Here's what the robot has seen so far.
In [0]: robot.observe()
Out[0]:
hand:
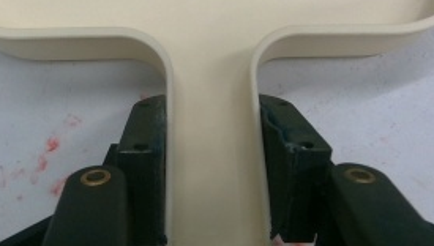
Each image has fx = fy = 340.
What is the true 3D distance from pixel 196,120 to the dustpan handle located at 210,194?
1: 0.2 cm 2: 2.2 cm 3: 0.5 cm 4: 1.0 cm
2
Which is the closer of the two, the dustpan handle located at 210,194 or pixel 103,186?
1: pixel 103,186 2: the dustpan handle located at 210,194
1
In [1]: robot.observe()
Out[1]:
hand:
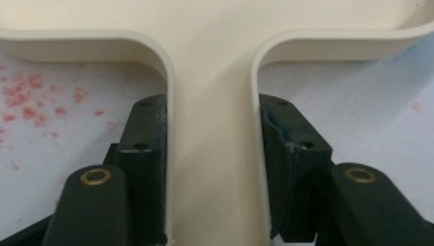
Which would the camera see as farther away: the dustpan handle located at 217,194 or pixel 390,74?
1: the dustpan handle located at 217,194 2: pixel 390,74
2
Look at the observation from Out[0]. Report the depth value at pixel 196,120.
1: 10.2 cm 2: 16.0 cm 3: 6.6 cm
1
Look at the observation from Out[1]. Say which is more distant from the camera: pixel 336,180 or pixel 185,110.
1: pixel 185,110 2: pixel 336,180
1
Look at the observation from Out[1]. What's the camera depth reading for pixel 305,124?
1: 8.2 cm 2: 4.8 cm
1
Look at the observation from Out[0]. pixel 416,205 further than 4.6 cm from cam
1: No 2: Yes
2
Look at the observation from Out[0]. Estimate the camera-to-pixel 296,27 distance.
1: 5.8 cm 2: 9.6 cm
2
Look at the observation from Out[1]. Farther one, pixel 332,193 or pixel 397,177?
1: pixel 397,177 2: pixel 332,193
1
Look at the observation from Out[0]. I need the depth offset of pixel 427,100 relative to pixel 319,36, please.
2.5 cm
